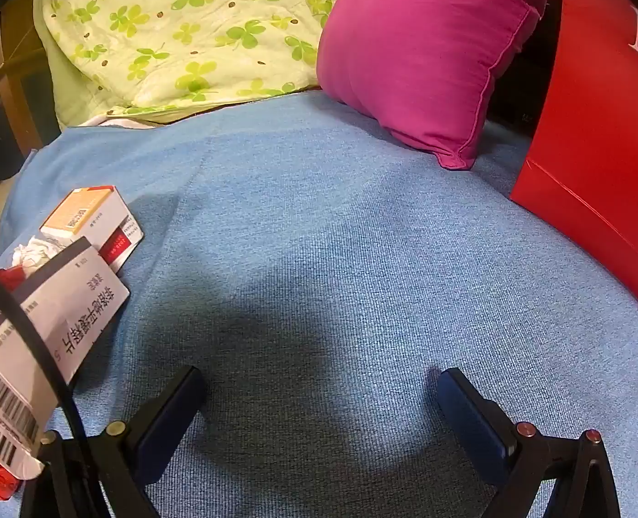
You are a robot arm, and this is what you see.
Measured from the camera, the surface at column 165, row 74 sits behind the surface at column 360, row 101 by 20.2 cm.
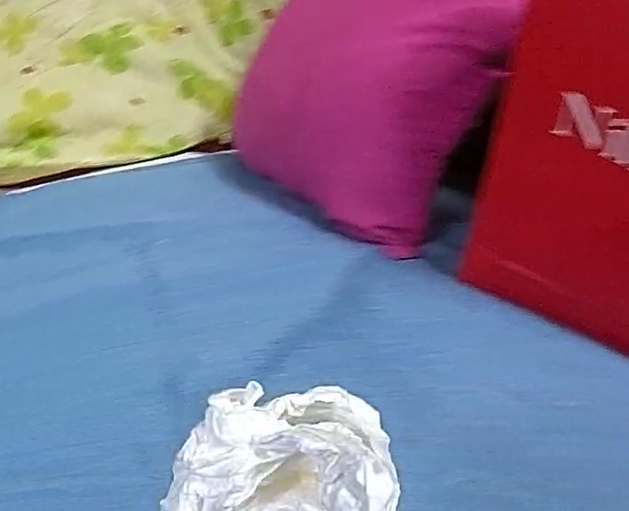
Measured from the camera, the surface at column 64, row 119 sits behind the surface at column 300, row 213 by 19.3 cm.
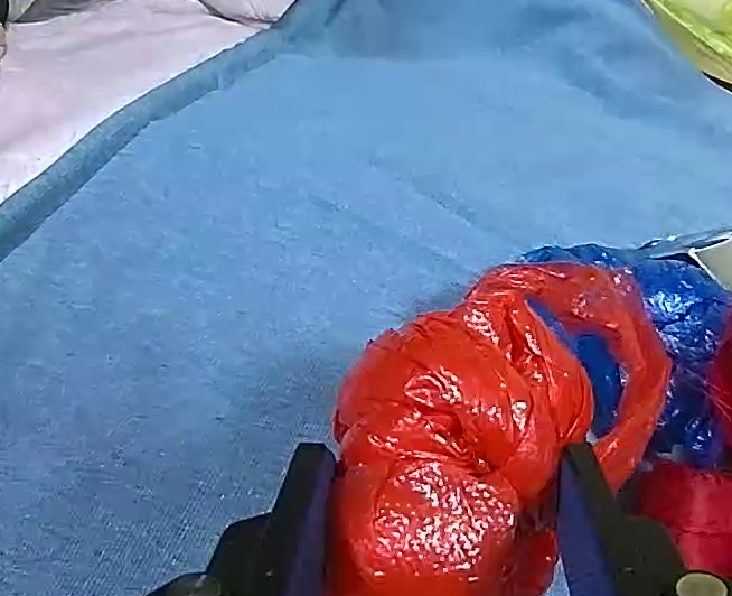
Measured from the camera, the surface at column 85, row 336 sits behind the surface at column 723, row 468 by 3.9 cm.
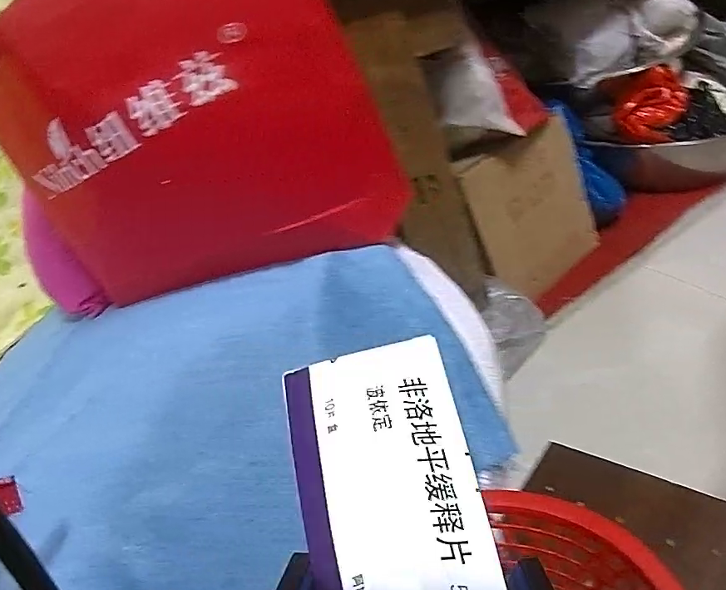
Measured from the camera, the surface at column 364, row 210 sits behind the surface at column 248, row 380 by 6.6 cm.
